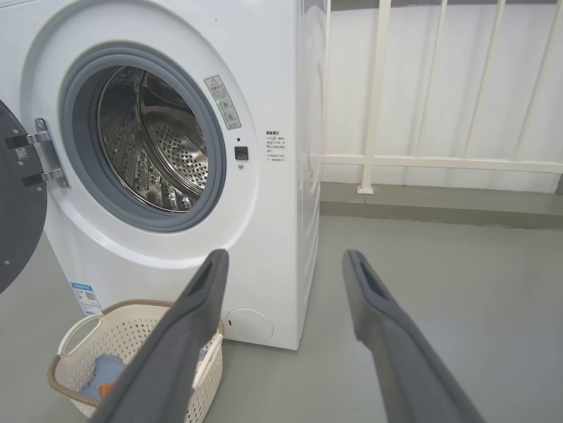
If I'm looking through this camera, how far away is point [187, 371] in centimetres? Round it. 7 cm
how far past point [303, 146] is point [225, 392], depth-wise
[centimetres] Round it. 9 cm
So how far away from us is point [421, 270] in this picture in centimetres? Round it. 91 cm
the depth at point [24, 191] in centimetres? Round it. 50 cm
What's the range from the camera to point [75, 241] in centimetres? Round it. 62 cm
